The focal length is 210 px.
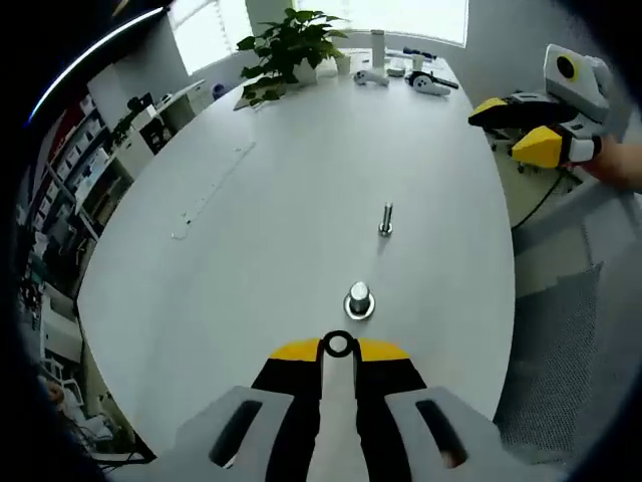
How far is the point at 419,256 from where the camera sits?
27.4 cm

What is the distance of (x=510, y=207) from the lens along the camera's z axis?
117.2cm

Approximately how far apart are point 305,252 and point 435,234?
191mm

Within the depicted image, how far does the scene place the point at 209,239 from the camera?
0.331 m

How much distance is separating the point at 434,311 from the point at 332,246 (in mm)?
163

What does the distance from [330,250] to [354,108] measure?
44.3 cm

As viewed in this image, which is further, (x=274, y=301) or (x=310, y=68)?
(x=310, y=68)

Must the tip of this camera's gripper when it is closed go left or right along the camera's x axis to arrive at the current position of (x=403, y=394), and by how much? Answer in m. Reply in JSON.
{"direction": "right", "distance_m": 0.025}

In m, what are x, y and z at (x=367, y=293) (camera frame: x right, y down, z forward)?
(0.029, 0.045, 0.192)

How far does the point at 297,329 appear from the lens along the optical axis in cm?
24.4

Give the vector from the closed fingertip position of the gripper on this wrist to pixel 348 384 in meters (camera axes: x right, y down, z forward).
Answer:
(0.017, 0.109, 0.081)

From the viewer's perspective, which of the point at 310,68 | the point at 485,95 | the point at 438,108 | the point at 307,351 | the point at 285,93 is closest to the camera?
the point at 307,351

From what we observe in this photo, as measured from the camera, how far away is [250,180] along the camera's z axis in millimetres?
393

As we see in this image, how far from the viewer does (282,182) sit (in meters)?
0.374

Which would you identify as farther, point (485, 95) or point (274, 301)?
point (485, 95)

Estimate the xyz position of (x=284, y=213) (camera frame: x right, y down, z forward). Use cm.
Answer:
(-8.4, -5.1, 33.6)

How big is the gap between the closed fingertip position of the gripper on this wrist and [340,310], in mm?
130

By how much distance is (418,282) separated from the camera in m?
0.257

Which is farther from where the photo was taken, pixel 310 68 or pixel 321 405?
pixel 310 68

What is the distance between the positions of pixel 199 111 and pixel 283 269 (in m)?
3.137

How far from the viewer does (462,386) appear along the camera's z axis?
0.181m

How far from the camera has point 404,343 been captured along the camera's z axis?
0.222 metres

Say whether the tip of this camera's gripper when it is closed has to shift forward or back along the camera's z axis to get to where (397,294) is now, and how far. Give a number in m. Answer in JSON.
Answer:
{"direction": "forward", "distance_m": 0.128}

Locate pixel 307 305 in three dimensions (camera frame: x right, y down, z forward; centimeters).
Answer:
(-3.6, 7.7, 25.8)

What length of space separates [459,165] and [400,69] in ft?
2.165

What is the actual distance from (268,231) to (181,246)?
0.197 metres

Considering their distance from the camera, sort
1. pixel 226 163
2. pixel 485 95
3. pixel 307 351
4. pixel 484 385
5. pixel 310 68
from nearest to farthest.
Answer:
pixel 307 351, pixel 484 385, pixel 226 163, pixel 310 68, pixel 485 95
